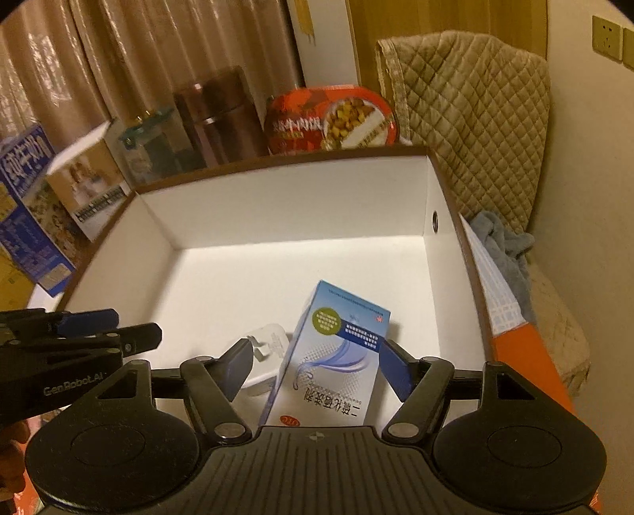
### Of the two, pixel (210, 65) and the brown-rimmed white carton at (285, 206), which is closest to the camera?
the brown-rimmed white carton at (285, 206)

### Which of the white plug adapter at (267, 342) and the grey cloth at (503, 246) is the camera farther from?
the grey cloth

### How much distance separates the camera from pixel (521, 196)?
58.5 cm

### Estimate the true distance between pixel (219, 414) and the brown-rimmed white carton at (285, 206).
27.0 cm

